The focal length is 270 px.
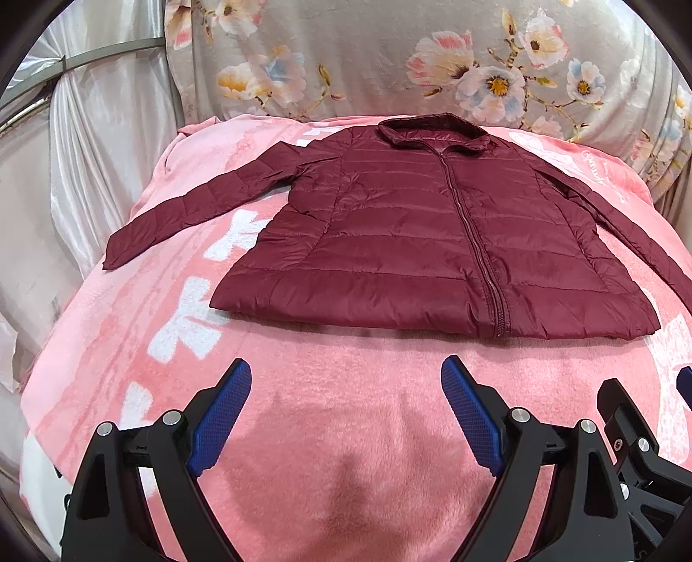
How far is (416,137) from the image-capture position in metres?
0.521

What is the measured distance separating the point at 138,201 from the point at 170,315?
45.7cm

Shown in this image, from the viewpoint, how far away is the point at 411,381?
0.198 meters

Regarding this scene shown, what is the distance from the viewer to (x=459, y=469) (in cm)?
14.5

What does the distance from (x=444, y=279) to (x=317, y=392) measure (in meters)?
0.143

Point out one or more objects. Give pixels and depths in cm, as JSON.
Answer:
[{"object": "dark red quilted jacket", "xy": [433, 234], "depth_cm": 28.0}, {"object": "pink blanket", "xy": [346, 432], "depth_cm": 17.5}]

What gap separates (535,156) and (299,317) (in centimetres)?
61.4

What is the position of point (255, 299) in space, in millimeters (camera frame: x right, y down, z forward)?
(-82, 8, 229)

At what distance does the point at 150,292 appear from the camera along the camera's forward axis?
0.950 ft

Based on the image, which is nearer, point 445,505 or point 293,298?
point 445,505

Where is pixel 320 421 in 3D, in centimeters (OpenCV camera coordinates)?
(-2.0, 9.7, 18.2)

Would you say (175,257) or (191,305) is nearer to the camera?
(191,305)

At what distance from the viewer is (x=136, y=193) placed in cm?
48.1

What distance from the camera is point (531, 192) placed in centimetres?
35.2

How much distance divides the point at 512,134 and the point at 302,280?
77.7 centimetres

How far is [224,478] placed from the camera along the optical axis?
0.150 m

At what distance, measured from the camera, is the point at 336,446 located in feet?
0.551

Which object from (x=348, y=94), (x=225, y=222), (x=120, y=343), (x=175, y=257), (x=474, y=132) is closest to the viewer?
(x=120, y=343)
